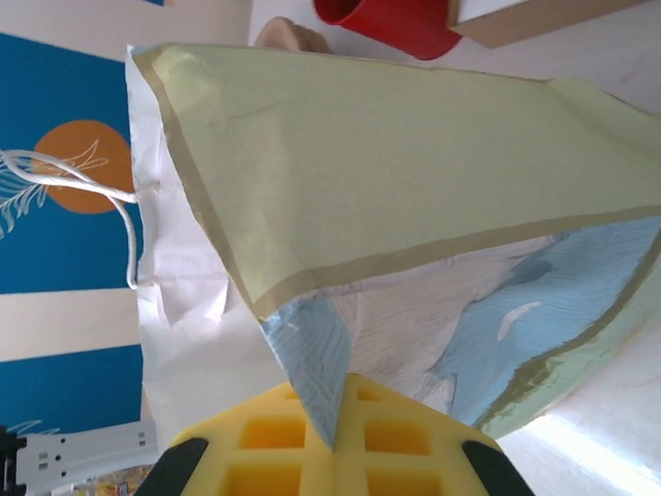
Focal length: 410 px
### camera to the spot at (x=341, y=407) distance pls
73 millimetres

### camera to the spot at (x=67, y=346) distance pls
757 millimetres

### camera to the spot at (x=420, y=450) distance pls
68 millimetres

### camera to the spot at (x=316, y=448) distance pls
61 millimetres

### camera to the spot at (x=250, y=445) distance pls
68 millimetres

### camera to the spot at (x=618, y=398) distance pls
268 millimetres

